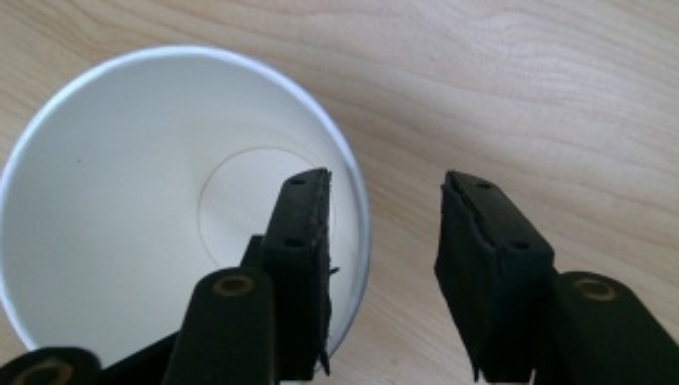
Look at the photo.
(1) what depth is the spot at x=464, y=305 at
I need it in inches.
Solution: I'd say 3.5 inches.
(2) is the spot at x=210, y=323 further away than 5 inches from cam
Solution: no
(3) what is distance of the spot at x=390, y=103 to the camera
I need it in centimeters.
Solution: About 21.8 centimeters from the camera.
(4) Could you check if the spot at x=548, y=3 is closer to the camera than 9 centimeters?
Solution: no
